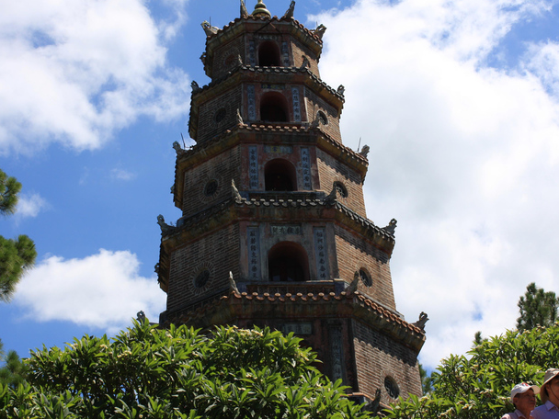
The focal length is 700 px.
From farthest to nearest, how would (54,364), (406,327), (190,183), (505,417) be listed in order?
(190,183) > (406,327) > (54,364) > (505,417)

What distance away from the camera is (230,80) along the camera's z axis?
23.5 m

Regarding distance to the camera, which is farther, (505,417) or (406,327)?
(406,327)

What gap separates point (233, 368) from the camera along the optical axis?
12.1m

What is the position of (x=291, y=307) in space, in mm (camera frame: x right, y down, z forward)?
(302, 2381, 17092)

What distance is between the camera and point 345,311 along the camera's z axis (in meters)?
17.2

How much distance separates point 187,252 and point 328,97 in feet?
26.1

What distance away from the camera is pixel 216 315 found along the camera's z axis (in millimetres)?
17059

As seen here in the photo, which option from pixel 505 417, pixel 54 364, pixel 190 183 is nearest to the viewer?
pixel 505 417

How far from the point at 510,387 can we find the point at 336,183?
392 inches

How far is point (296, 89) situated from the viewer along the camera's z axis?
921 inches

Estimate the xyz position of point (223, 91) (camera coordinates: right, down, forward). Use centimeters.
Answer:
(-187, -397, 2368)

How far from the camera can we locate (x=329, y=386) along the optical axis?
11.1 meters

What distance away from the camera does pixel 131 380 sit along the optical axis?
11525 millimetres

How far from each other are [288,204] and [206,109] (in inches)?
243

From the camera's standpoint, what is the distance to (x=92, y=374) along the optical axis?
11601 millimetres

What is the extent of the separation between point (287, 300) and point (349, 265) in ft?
8.86

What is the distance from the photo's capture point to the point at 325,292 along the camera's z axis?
17.8 m

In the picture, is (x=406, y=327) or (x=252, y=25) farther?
(x=252, y=25)

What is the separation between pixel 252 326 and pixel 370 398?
3.25 m

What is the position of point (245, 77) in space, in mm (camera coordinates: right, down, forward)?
(-1107, -4358, 23273)

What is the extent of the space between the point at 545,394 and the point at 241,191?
13.5 metres

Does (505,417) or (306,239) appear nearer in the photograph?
(505,417)
